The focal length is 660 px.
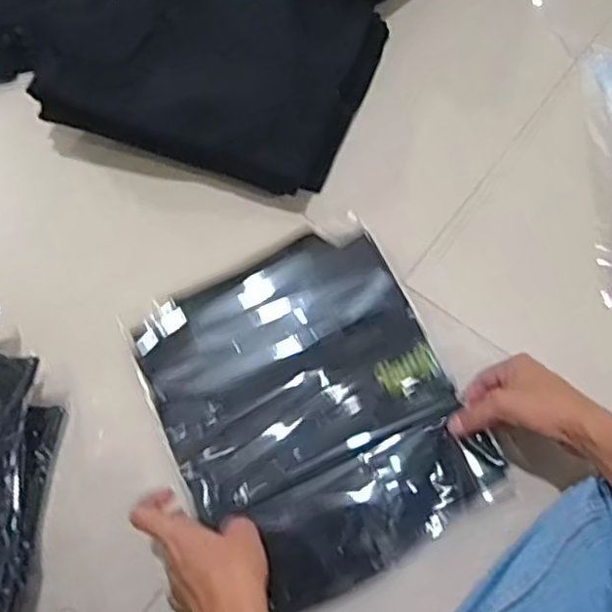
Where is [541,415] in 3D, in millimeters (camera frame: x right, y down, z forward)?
(199, 90, 570)

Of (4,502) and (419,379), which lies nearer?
(4,502)

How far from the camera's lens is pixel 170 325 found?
0.70 metres

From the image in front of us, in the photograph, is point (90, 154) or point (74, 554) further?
point (90, 154)

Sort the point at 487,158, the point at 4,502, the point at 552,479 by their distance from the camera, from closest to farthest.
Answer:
the point at 4,502, the point at 552,479, the point at 487,158

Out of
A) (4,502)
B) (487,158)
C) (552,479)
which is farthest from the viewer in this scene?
(487,158)

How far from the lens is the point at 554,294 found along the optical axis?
2.351 ft

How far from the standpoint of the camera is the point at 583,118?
2.617 ft

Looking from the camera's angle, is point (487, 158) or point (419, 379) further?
point (487, 158)

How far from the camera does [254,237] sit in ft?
2.43

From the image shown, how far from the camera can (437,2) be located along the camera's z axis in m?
0.89

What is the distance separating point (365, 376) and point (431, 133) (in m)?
0.33

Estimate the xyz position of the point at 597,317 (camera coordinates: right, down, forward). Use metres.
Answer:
(0.311, 0.010, 0.700)

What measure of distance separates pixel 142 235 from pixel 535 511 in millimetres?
487

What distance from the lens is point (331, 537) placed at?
615mm

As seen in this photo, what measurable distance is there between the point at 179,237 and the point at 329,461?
293 millimetres

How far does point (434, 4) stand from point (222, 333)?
1.828ft

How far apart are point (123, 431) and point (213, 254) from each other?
19.8 cm

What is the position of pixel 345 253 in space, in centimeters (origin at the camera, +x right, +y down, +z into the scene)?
(4.5, -6.1, 73.7)

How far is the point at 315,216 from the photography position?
2.483ft

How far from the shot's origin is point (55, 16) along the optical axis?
2.371ft

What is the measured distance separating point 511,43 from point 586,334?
16.56 inches

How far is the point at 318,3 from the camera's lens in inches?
29.85
